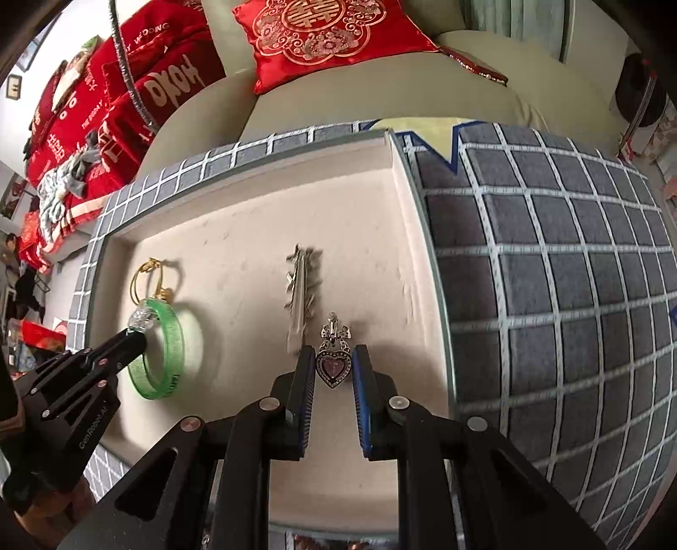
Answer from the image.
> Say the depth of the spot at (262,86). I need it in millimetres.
435 mm
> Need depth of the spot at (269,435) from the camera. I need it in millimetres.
65 mm
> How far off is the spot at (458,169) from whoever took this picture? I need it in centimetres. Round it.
15 cm
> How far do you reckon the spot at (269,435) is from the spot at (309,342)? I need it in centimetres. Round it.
8 cm
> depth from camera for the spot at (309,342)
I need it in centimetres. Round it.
14 cm
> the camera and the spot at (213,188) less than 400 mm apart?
yes
